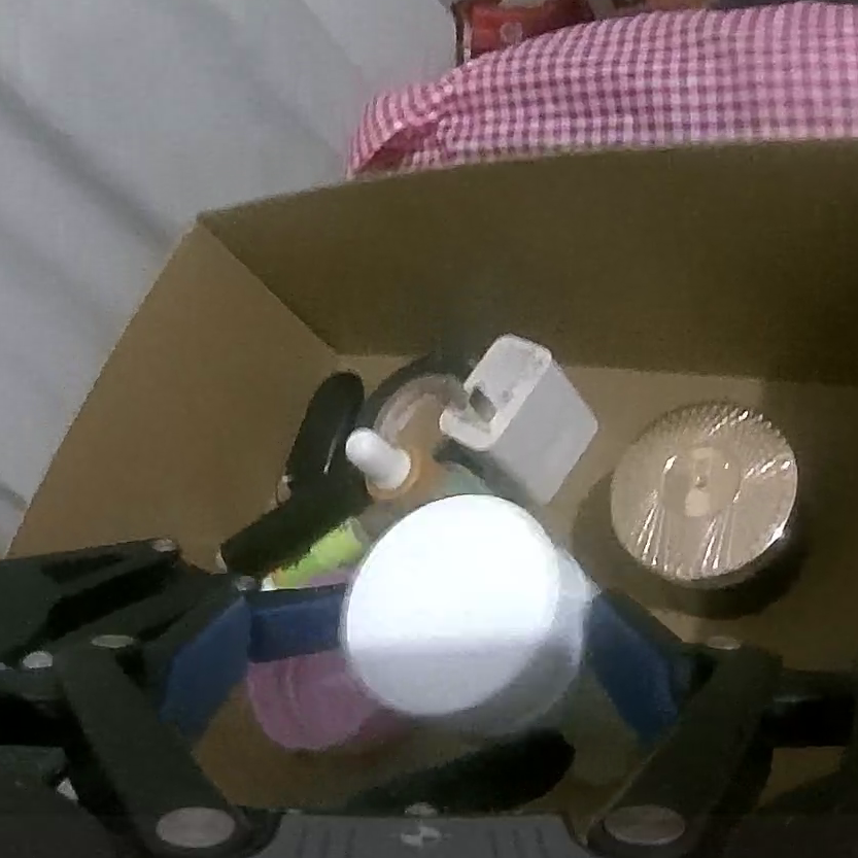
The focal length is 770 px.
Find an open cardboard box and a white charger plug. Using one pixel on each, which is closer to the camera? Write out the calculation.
Open cardboard box: at (635, 254), depth ≈ 23.8 cm
White charger plug: at (521, 409), depth ≈ 26.2 cm
Depths: 23.8 < 26.2
Closer to the camera: open cardboard box
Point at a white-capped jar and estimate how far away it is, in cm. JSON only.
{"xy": [456, 613], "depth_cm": 13.7}
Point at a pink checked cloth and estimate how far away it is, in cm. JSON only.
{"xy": [738, 69], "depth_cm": 32.6}
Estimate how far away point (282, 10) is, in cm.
117.2
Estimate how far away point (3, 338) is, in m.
1.011
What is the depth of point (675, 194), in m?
0.206
